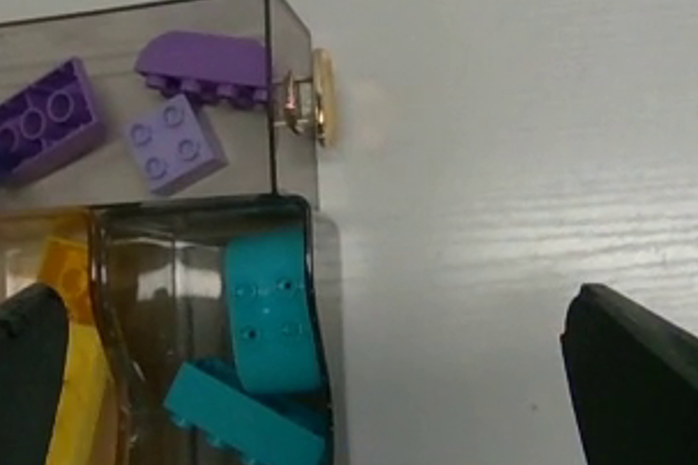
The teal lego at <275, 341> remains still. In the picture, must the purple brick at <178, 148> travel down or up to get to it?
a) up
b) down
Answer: b
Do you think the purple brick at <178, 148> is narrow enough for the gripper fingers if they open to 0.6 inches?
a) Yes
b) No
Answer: b
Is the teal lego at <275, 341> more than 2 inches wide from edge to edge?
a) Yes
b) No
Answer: b
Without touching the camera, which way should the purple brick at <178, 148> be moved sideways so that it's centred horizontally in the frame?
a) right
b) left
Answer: a
